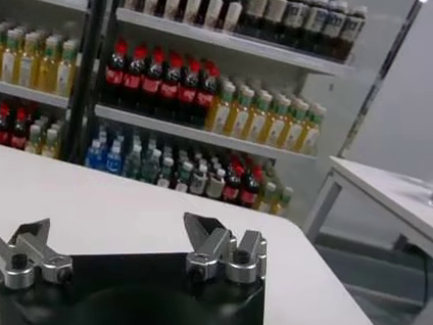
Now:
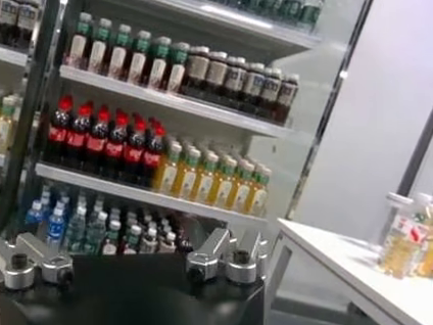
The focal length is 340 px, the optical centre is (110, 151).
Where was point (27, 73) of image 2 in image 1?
[86, 17]
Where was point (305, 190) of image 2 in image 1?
[362, 129]
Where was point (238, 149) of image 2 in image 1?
[291, 88]
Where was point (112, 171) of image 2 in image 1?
[166, 111]
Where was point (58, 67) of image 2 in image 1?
[115, 11]
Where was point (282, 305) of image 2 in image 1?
[326, 241]
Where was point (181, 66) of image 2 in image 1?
[238, 4]
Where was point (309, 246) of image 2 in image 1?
[361, 183]
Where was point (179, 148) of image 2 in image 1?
[232, 88]
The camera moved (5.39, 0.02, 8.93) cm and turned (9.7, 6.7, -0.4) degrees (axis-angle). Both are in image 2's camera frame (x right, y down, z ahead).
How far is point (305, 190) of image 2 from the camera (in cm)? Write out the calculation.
In image 1: (362, 129)
Lens distortion: small
With the camera's turn undone = (362, 129) rotated by (-9.7, -6.7, 0.4) degrees = (306, 188)
Shift in y = 188 - 190 = -2 px, too small to triangulate
Depth ~ 191.2 cm
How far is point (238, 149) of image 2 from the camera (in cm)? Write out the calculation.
In image 1: (291, 88)
Lens distortion: small
With the camera's turn undone = (291, 88) rotated by (-9.7, -6.7, 0.4) degrees = (241, 149)
Shift in x = 241 - 238 = 3 px, too small to triangulate
Depth ~ 159.5 cm
